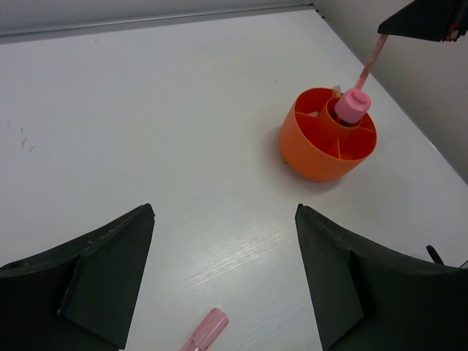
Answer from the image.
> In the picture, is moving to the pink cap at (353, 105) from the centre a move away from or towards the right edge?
towards
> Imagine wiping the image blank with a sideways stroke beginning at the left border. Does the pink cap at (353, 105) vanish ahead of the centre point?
no
